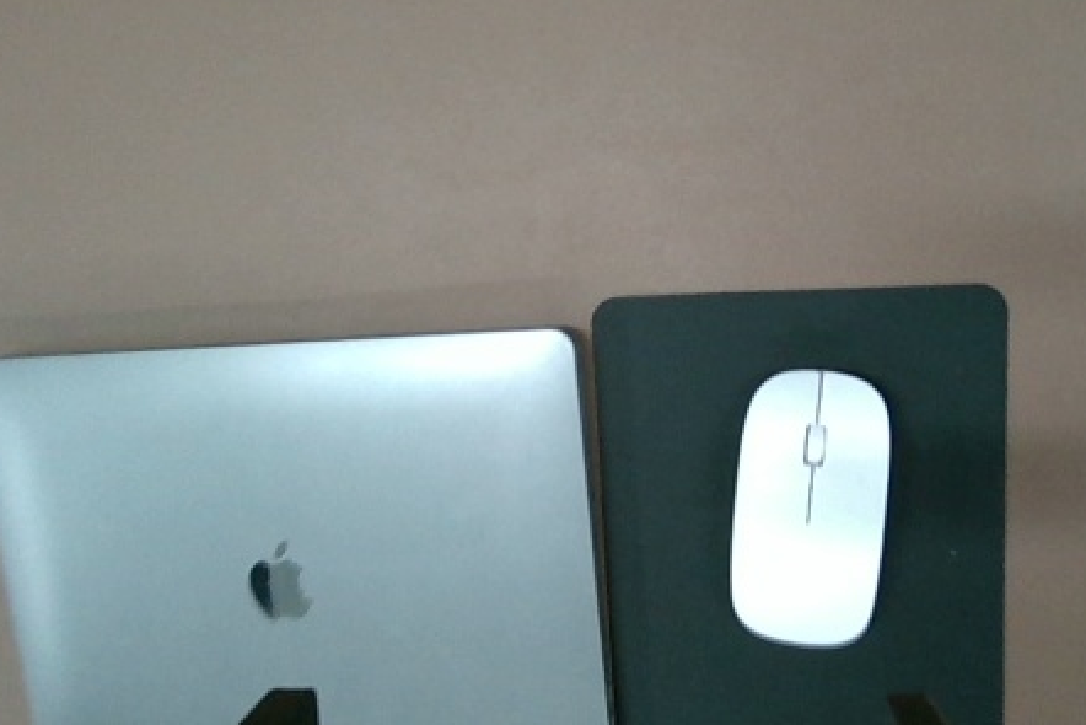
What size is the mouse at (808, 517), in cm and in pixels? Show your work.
Physical size ≈ 11.3 cm
Endpoints: (798, 644), (821, 370)
Apparent size = sqrt((821 - 798)^2 + (644 - 370)^2) = 275 px
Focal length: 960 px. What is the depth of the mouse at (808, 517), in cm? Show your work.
Distance from the camera = focal length * physical size / apparent size = 960 * 11.3 / 275 = 39.4 cm
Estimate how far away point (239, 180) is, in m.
0.414
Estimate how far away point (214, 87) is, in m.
0.409
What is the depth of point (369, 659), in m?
0.430
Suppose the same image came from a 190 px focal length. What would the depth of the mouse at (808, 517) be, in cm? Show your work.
Distance from the camera = focal length * physical size / apparent size = 190 * 11.3 / 275 = 7.8 cm
